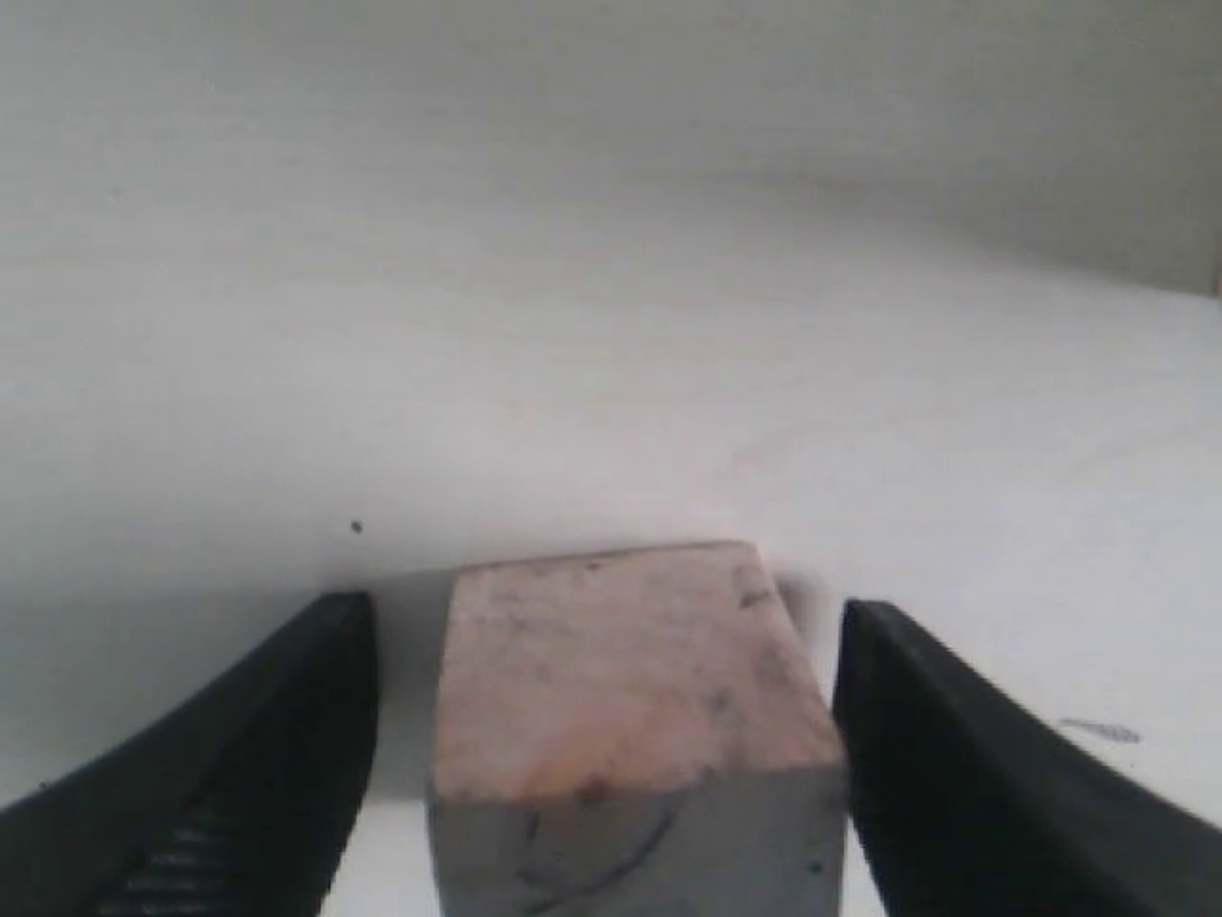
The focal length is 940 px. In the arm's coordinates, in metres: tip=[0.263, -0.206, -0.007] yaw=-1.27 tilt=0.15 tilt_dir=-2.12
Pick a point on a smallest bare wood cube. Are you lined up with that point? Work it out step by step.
Smallest bare wood cube: pixel (638, 763)
Where the gripper would land: (620, 667)
Offset right in the image ~ -0.002 m
Offset up in the image ~ 0.014 m, ignoring height (the point only appears below the landing spot because of the viewpoint)
Image right, in the arm's axes = (cos(yaw), sin(yaw)) = (cos(-1.27), sin(-1.27)) = (0.296, -0.955)
Image up, in the arm's axes = (-sin(yaw), cos(yaw)) = (0.955, 0.296)
Move = offset right * image right + offset up * image up = -0.002 * (0.296, -0.955) + 0.014 * (0.955, 0.296) = (0.013, 0.006) m
New position = tip + move = (0.263, -0.206) + (0.013, 0.006) = (0.276, -0.200) m
Length of the move = sqrt(0.013**2 + 0.006**2) = 0.014 m
Lined up (within 0.02 m)? 0.014 < 0.02, so yes
